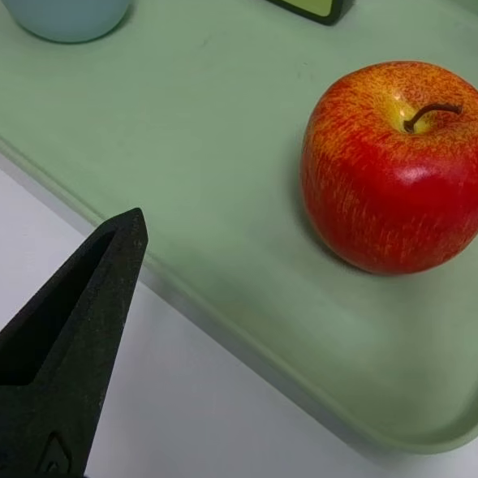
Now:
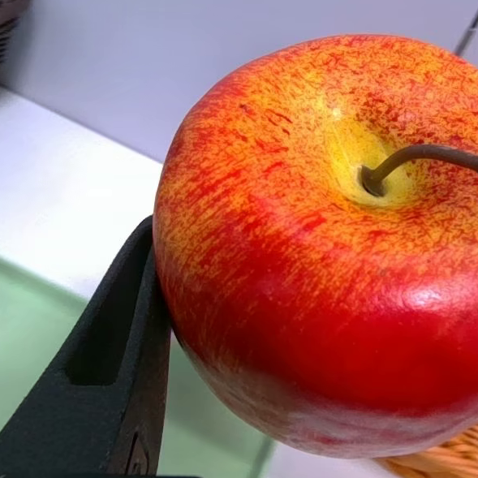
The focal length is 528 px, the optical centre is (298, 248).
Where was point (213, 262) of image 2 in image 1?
moved
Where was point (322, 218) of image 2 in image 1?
moved
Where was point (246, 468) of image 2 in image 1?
out of view
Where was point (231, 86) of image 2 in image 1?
moved
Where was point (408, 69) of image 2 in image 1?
moved
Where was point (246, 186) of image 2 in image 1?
moved
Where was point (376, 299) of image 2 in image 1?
moved
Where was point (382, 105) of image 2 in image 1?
moved
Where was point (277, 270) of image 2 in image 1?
moved
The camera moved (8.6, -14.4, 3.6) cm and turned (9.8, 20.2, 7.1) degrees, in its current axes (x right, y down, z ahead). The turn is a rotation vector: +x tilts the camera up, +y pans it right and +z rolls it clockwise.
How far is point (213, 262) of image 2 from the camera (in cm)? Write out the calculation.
In image 1: it moved, so can't triangulate
Depth ~ 7.5 cm
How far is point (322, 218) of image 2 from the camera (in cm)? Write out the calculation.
In image 1: it moved, so can't triangulate
Depth ~ 7.5 cm
